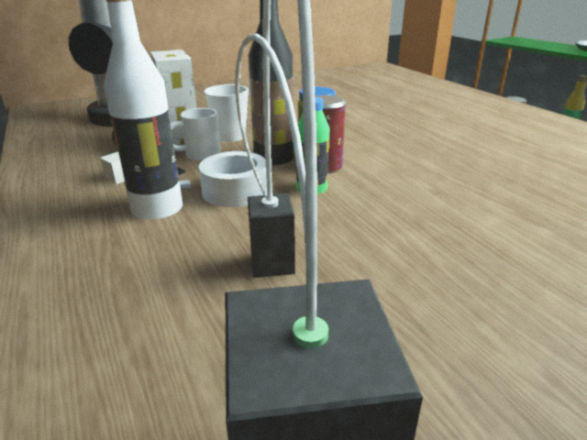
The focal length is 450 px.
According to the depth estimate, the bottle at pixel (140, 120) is 0.584 m from the camera.
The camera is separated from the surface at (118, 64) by 0.559 m.
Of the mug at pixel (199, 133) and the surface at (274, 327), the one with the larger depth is the mug at pixel (199, 133).
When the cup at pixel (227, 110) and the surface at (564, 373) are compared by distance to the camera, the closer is the surface at (564, 373).
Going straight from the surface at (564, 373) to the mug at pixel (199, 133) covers 0.655 m.
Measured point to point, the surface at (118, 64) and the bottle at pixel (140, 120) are 0.071 m apart.
